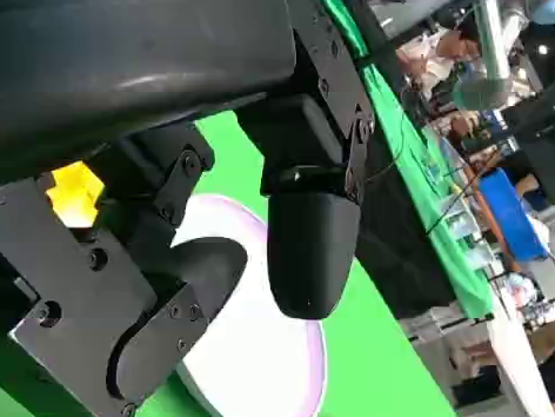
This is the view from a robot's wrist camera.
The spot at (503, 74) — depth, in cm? 155.3 cm from the camera.
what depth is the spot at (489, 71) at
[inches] Roughly 61.8 in.
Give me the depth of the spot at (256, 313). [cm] It's about 39.2 cm away.
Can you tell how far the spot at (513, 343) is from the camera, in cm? Estimated at 145.7 cm.
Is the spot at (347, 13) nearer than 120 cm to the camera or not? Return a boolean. true
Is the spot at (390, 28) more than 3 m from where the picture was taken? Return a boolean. false
